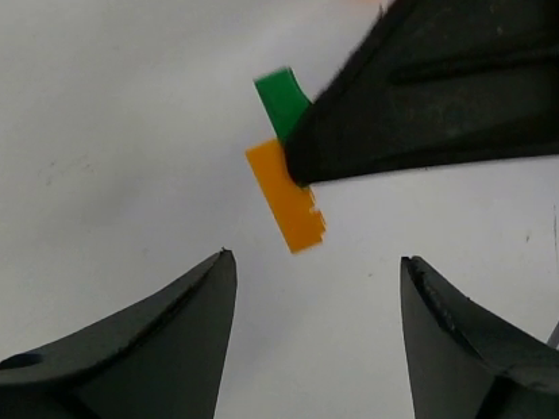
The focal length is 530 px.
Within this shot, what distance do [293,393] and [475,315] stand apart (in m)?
0.288

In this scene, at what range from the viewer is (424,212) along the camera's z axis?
43.2 cm

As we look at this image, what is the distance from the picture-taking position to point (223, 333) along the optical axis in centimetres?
14.1

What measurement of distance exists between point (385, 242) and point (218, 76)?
177 millimetres

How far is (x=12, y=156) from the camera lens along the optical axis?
30.0 centimetres

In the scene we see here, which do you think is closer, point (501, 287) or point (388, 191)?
point (388, 191)

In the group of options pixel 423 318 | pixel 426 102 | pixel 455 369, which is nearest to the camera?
pixel 455 369

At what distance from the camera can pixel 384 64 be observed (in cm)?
13.0

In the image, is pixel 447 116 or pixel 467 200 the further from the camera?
pixel 467 200

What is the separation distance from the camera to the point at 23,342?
0.293m

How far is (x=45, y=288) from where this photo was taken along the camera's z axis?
301 mm

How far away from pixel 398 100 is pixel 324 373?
28.2 cm

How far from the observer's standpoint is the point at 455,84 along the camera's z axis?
12.9 cm

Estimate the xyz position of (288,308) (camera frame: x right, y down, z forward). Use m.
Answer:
(0.007, 0.068, 0.366)

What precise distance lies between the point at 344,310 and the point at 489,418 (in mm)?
329

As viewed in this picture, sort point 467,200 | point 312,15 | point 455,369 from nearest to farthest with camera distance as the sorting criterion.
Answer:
point 455,369, point 312,15, point 467,200

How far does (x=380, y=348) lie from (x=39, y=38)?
305 millimetres

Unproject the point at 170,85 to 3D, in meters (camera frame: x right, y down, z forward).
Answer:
(-0.068, -0.079, 0.343)

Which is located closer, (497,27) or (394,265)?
(497,27)

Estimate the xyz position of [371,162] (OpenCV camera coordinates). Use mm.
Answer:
(24, -12, 137)

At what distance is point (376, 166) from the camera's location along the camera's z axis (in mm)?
137

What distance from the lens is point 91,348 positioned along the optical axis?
85 mm

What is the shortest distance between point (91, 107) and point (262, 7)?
0.142m
